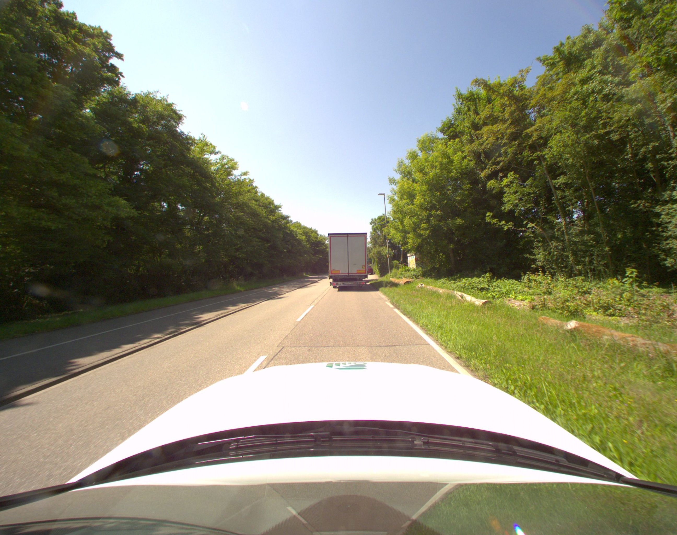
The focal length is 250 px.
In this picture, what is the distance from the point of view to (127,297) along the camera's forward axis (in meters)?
17.9

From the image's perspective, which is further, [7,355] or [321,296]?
[321,296]

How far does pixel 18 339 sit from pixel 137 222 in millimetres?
8508

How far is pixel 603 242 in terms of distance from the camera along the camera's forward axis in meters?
10.3

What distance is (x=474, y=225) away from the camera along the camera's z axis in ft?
53.8

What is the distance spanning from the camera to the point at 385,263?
32904mm

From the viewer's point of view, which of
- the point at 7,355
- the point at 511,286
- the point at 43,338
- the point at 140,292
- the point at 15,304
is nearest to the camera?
the point at 7,355

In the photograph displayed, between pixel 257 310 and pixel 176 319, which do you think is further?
pixel 257 310

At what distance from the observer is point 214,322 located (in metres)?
8.67

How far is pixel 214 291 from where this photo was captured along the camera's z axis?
19.2 metres

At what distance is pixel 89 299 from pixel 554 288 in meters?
24.9

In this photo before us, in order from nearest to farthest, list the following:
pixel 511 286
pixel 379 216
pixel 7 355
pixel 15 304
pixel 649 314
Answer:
pixel 7 355, pixel 649 314, pixel 511 286, pixel 15 304, pixel 379 216

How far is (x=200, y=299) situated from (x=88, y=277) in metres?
6.47

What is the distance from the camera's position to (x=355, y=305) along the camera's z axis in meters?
9.99

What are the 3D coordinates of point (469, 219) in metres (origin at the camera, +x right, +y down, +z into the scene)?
(7.79, -2.83, 15.64)

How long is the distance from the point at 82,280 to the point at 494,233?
25325 mm

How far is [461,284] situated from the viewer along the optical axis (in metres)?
11.0

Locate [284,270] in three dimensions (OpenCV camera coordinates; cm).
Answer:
(-1111, 79, 4775)

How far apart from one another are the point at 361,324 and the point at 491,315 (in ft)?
10.5

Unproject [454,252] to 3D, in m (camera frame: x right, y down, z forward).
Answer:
(8.11, -1.00, 18.55)

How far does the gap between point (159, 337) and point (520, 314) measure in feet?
30.6

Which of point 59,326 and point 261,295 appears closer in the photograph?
point 59,326

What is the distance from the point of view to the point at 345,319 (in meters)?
7.36
